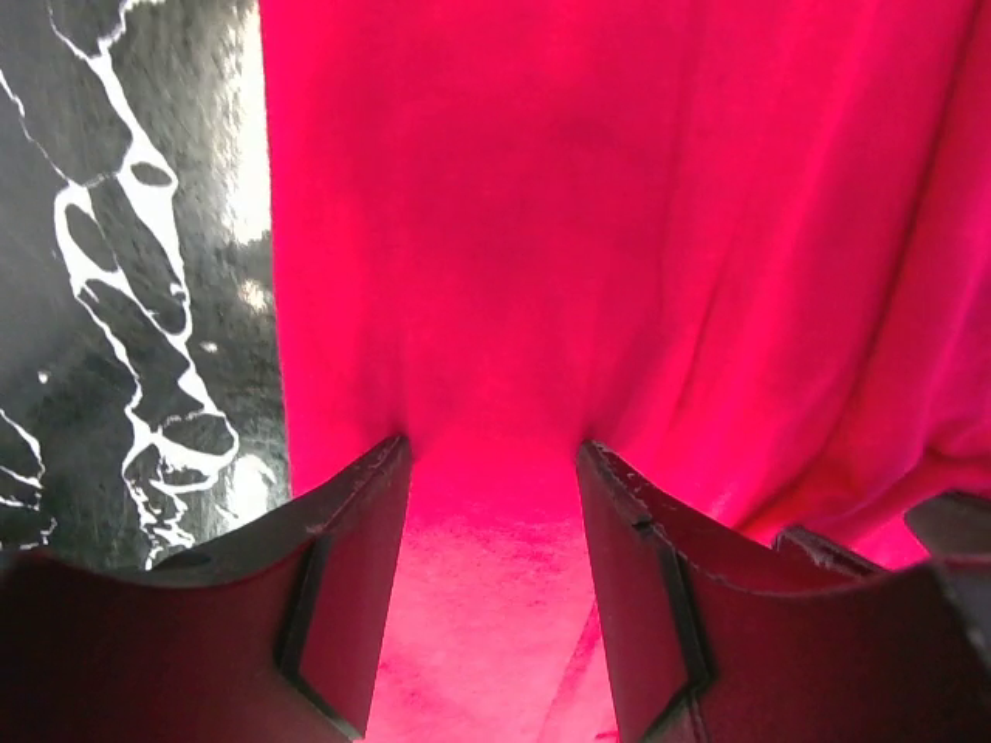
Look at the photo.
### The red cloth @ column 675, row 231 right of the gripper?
Yes.

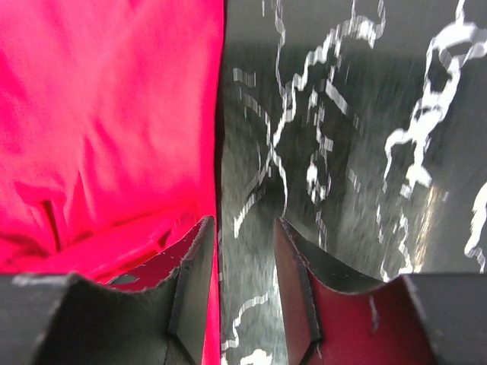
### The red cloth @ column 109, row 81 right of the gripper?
No.

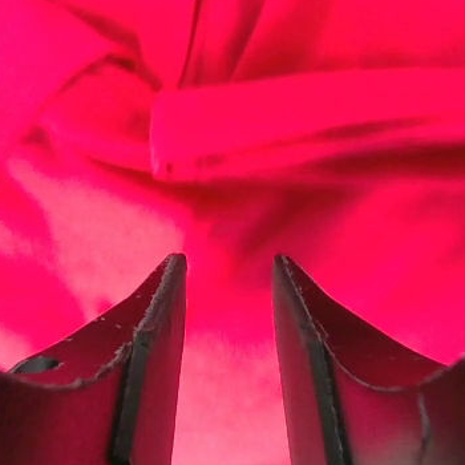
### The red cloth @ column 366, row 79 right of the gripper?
Yes.

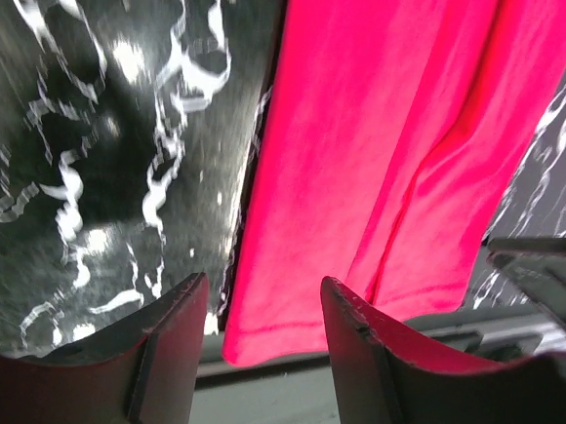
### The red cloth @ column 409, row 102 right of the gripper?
Yes.

